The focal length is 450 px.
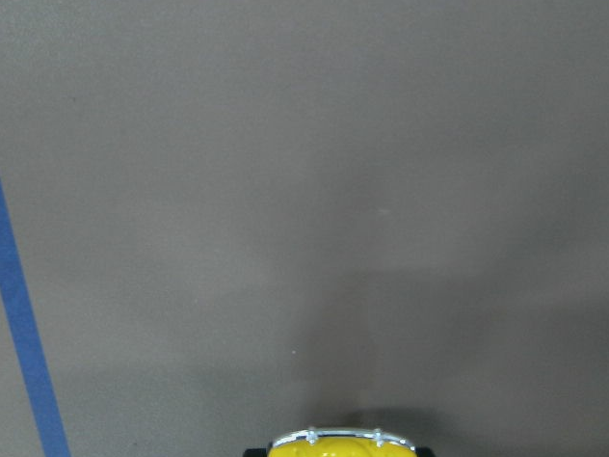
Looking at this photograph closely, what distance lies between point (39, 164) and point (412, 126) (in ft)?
0.434

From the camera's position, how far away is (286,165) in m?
0.159

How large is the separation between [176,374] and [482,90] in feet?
0.505

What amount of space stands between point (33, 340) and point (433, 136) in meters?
0.168

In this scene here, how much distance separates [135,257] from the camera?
0.165 metres

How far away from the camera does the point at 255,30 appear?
150 mm

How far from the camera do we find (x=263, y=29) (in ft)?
0.494

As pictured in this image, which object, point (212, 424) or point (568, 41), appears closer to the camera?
point (568, 41)

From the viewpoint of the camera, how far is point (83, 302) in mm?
168

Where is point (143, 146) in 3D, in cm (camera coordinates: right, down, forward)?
(-5.7, -2.9, 15.8)

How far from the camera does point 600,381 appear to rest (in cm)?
17.5

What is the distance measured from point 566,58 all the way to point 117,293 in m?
0.181

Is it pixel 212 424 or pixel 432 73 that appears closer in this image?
pixel 432 73

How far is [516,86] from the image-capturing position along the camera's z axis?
15.4 cm

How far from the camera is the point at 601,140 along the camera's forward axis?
0.518 feet

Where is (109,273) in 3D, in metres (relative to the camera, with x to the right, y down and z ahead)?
(-0.072, 0.017, 0.166)

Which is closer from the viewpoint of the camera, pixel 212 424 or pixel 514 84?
pixel 514 84

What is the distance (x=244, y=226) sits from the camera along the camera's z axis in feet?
0.535

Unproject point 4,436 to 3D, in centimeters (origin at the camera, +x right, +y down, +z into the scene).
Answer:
(-12.1, 8.4, 17.9)

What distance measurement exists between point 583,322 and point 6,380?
22.5cm

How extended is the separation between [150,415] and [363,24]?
0.166 meters
